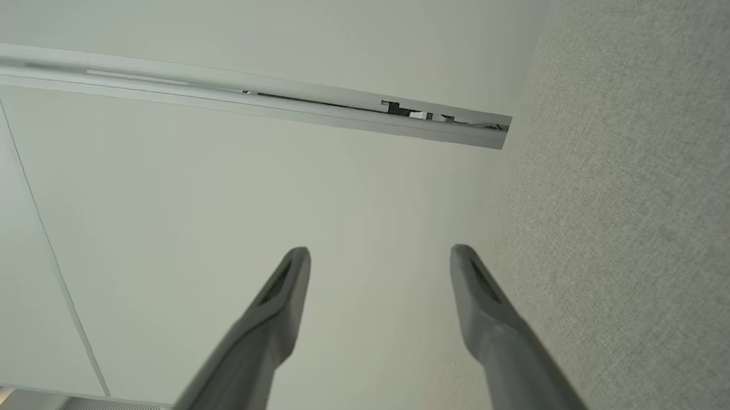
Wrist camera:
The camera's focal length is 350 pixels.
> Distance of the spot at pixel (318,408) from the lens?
1.031 meters, roughly.
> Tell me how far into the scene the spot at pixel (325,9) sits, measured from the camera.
I'd estimate 0.617 meters.
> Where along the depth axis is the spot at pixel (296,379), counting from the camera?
Its depth is about 0.983 meters.
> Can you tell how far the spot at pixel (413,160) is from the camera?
That's 0.717 meters.
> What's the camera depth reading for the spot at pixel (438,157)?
Around 0.713 meters.
